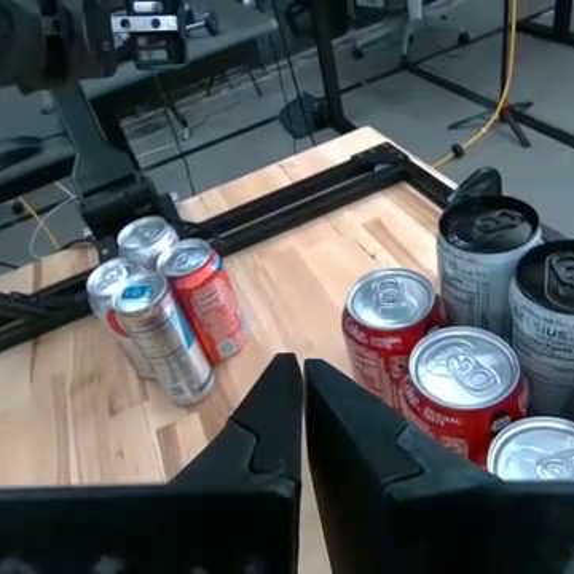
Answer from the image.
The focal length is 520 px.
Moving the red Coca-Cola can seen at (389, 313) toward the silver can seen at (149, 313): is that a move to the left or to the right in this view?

Left.

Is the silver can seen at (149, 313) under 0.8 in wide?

Nope.

